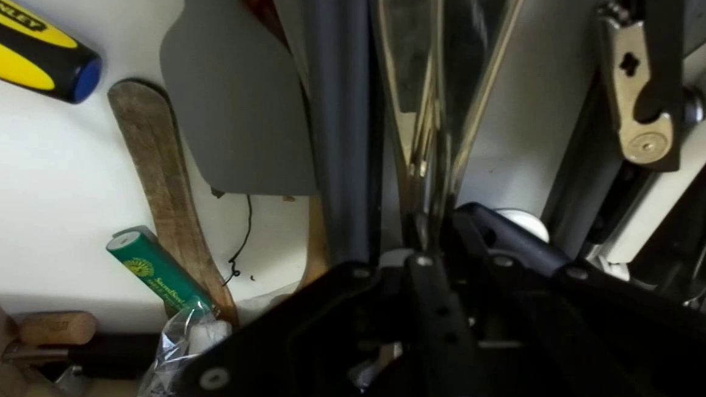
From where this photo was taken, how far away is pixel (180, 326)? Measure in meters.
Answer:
Maybe 0.277 m.
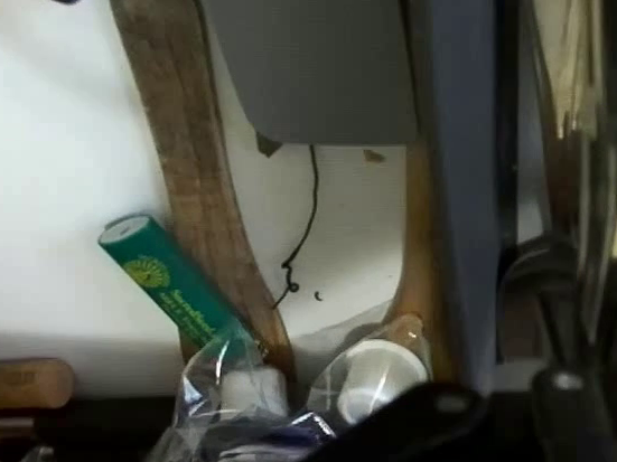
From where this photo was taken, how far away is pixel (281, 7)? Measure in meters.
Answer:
Maybe 0.235 m.
